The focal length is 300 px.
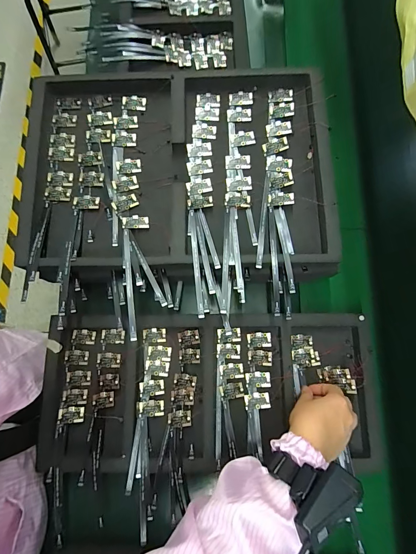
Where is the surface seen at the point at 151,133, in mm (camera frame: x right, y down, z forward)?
(-88, -225, 467)

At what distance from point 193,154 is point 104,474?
48.3 centimetres

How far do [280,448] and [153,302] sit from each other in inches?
10.33

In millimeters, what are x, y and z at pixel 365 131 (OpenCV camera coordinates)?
(396, -367, 750)

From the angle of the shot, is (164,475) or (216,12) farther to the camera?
(216,12)

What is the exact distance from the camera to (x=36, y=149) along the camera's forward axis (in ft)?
1.483

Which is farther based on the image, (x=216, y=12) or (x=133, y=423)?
(x=216, y=12)

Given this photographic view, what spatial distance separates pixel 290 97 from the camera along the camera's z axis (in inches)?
18.44

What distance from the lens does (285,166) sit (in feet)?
1.453

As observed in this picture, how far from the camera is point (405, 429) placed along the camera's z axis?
0.750 meters

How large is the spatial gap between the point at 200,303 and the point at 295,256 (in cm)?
13.9

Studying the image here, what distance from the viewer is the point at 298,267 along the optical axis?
0.423m

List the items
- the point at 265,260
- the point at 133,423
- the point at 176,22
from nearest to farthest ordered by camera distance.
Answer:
1. the point at 265,260
2. the point at 133,423
3. the point at 176,22

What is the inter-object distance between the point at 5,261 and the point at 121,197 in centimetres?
111.8

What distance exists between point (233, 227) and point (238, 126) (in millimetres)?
171

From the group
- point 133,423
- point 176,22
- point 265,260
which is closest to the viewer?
point 265,260

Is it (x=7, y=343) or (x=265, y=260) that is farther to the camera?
(x=7, y=343)

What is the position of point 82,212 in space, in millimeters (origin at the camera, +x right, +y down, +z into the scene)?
(-182, -93, 431)

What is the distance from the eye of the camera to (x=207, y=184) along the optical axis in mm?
446

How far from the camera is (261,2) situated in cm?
64.6

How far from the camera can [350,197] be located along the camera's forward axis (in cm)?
49.6

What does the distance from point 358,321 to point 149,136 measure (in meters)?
0.429

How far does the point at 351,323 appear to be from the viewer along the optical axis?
1.479 ft
